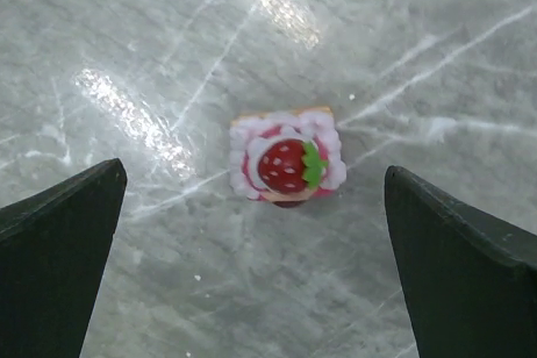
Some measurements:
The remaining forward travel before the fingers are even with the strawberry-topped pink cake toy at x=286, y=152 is 1.6 cm.
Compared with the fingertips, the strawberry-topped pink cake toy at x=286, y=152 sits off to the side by 1.2 cm right.
